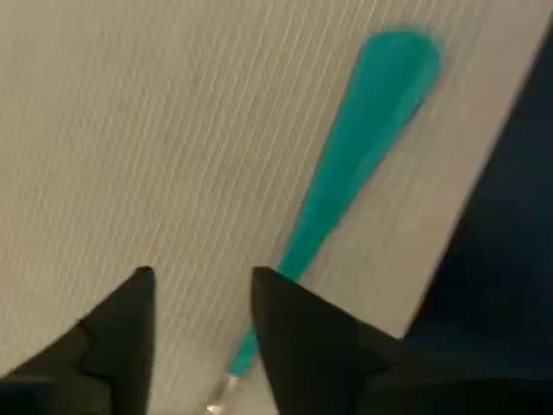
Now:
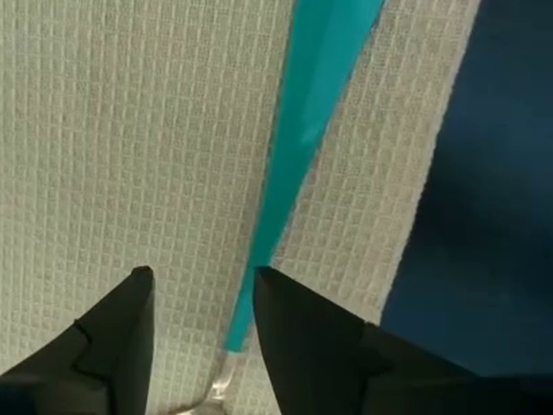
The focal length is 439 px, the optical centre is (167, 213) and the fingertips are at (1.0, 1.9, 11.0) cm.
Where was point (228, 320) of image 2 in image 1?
[234, 345]
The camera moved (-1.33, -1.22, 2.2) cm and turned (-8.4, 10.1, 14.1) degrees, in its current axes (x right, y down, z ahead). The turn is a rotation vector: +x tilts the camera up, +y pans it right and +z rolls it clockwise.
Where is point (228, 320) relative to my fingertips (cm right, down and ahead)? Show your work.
Same point in image 1: (234, 345)
Lens distortion: small
Without the rotation = (234, 345) rotated by (8.4, -10.1, -14.1) degrees = (177, 266)
Disparity in y = 266 - 320 = -54 px
Pixels from centre = 266 - 213 = 53 px
Depth = (focal length * move down - pixels from centre * move ahead) / disparity = (439 * (-1.22) - 53 * 2.2) / (-54) = (-535.58 - 116.6) / (-54) = -652.18 / (-54) = 12.1 cm
Right of the camera = (x - centre x) * depth / focal length = (228 - 167) * 12.1 / 439 = 1.7 cm
Down from the camera = (y - centre y) * depth / focal length = (320 - 213) * 12.1 / 439 = 2.9 cm
From the fingertips = (right, down, depth) - fingertips = (1.7, 2.9, 12.1) - (1.0, 1.9, 11.0) = (0.7, 1.0, 1.1) cm
Would closing now pinch that exact spot? maybe
